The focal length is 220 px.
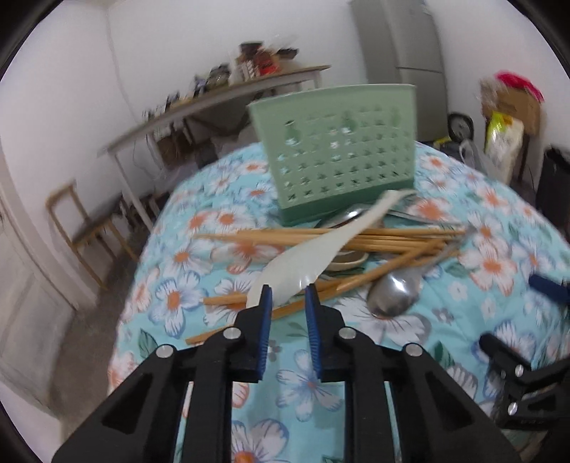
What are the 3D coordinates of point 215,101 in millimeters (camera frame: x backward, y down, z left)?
(-762, -588, 295)

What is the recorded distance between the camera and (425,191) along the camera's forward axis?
0.786 ft

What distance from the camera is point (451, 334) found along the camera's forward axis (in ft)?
0.349

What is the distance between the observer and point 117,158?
33.25 inches

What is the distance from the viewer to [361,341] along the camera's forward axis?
7.1 cm

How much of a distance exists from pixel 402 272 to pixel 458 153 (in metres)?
1.628

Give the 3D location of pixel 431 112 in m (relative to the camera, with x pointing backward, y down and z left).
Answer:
(-1.421, -1.167, -1.344)

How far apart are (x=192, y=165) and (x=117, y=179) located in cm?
100.3

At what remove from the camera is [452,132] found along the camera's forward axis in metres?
1.169

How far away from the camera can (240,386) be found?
0.117m

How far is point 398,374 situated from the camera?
6.1 centimetres

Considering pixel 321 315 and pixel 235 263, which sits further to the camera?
pixel 235 263

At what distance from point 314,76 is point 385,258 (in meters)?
0.917

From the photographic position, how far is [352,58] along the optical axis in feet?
5.106

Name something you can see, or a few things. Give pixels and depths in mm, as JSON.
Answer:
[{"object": "white spoon", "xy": [310, 256], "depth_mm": 149}, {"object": "chopsticks", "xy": [392, 238], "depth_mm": 179}, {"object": "green caddy", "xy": [341, 150], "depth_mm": 202}]

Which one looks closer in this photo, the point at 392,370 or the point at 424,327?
the point at 392,370

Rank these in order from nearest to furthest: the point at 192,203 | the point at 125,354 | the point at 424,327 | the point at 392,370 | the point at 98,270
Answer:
the point at 392,370 → the point at 424,327 → the point at 125,354 → the point at 192,203 → the point at 98,270

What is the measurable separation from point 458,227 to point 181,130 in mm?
2073
